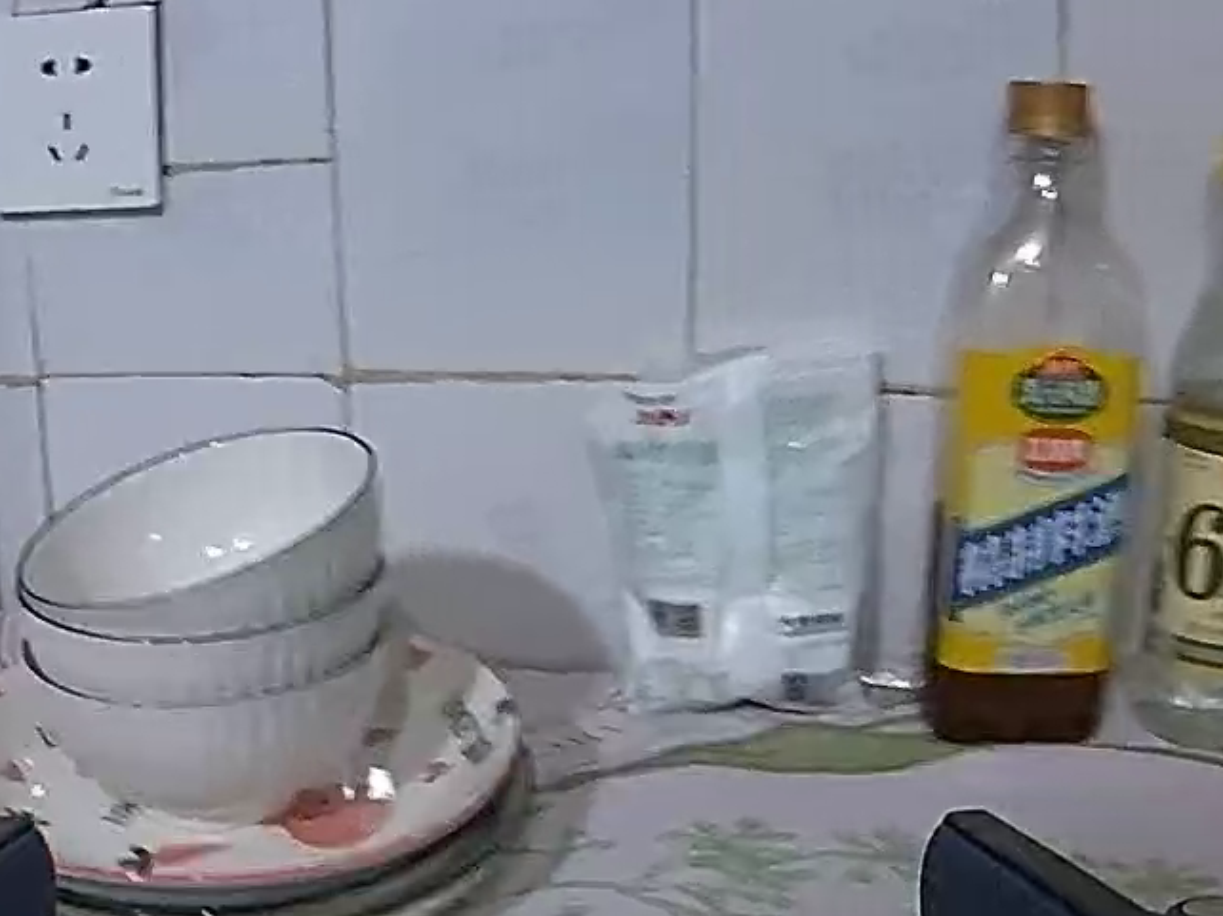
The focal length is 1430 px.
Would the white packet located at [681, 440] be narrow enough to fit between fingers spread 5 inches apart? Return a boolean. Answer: true
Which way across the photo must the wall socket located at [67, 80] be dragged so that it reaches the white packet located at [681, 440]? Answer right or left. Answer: right
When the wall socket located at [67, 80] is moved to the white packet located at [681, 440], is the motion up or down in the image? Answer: down
